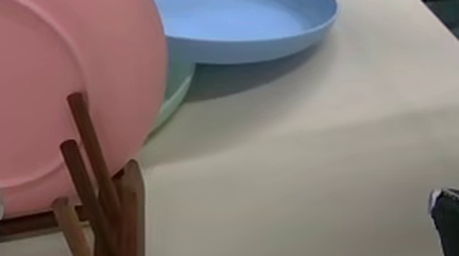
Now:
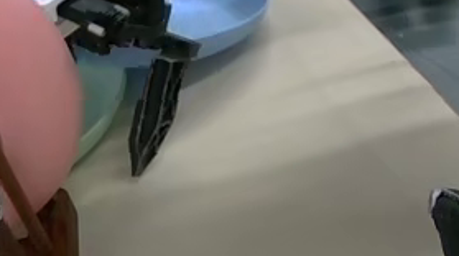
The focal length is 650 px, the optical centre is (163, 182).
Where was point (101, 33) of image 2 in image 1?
moved
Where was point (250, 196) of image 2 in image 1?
[319, 181]
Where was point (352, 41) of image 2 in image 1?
[426, 40]
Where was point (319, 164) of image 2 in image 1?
[390, 156]
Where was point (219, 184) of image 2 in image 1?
[287, 168]
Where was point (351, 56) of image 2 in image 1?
[424, 54]
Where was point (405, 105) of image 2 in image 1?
out of view
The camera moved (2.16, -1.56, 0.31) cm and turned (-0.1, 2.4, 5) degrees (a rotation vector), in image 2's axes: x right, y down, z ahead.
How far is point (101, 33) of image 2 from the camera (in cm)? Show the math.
Same point in image 1: it moved, so can't triangulate
Estimated depth: about 31.9 cm
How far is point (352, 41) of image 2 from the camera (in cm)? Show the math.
Same point in image 1: (426, 40)
Lens distortion: small
Without the rotation = (426, 40) rotated by (0.1, -2.4, -5) degrees = (382, 20)
Disparity in x = 382 - 352 = 30 px
Pixels from centre = 382 - 163 = 219 px
Depth = (focal length * move right - pixels from centre * move ahead) / disparity = (650 * 2.16 - 219 * 0.31) / 30 = (1404 - 67.89) / 30 = 1336.11 / 30 = 44.5 cm
